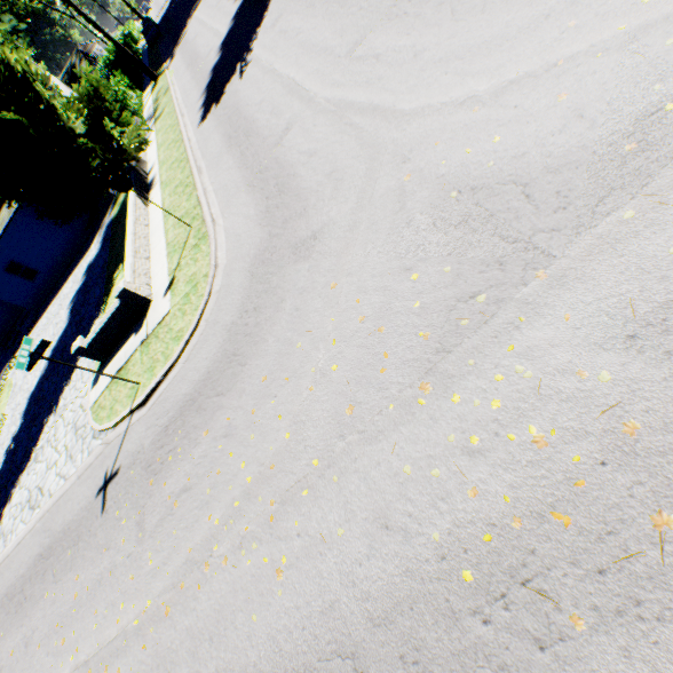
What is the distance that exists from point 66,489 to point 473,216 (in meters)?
12.0

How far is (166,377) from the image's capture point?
8807 millimetres

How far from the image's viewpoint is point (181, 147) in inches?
629

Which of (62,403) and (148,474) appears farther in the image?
(62,403)

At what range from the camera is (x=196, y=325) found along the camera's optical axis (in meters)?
8.66

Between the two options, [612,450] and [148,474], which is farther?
[148,474]

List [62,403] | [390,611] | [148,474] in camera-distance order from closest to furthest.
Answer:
[390,611]
[148,474]
[62,403]

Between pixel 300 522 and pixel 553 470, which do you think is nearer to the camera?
pixel 553 470

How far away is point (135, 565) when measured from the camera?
6.78 m

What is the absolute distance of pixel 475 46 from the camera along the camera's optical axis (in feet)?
19.7

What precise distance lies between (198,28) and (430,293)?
108 ft

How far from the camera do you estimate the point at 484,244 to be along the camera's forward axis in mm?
4519

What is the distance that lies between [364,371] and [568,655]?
3.25 meters

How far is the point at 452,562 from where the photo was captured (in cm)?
349

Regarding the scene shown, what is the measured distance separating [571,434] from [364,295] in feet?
10.5

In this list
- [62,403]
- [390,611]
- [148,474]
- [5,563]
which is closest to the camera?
[390,611]

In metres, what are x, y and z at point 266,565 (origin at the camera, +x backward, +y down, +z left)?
(-4.88, 3.02, 0.92)

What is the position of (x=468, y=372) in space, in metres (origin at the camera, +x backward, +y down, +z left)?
(-4.06, 0.40, -1.47)

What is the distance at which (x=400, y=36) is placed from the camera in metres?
7.72

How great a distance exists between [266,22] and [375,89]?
11.6 m

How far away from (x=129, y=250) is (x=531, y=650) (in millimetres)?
13645

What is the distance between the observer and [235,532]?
5454 millimetres

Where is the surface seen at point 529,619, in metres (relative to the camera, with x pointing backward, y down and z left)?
(-2.99, 2.30, -1.57)
